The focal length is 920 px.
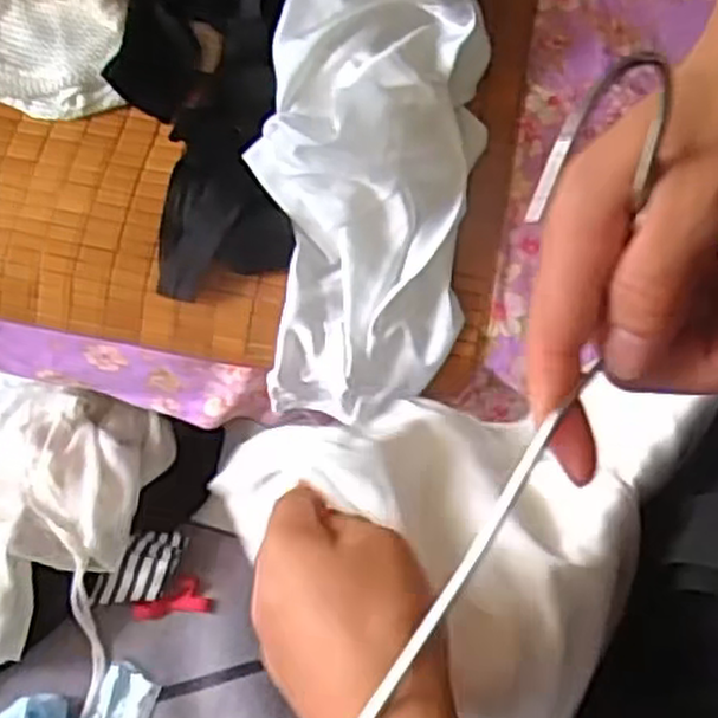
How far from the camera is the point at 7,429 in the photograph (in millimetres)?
1216

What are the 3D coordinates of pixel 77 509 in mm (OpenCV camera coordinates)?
(-358, 189, 1179)

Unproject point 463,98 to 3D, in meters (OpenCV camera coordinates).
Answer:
(0.111, -0.277, 0.960)

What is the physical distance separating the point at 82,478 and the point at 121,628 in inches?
8.10

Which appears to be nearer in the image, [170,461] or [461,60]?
[461,60]

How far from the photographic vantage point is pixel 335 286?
907 millimetres

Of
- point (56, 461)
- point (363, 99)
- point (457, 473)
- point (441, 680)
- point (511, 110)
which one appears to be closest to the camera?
point (441, 680)

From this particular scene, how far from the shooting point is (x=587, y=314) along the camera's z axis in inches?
9.81

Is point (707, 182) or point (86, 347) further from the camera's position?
point (86, 347)

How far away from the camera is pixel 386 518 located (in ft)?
1.157

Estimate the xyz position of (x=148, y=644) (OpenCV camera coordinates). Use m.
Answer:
(-0.274, 0.366, 1.223)

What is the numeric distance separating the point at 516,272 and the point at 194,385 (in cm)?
40.7

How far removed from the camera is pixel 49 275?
92.7cm

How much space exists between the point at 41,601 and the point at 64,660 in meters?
0.085

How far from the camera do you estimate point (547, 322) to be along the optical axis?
24.8 centimetres

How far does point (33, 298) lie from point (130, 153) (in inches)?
7.26

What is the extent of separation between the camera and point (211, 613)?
4.065 ft

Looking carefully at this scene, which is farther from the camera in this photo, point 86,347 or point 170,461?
point 170,461

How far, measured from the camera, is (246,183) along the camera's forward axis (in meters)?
0.919

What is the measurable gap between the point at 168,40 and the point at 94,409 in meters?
0.511

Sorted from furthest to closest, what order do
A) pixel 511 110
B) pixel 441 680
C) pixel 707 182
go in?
1. pixel 511 110
2. pixel 441 680
3. pixel 707 182

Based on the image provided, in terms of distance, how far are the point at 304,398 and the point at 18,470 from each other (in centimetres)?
42.5

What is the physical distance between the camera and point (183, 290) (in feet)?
2.991
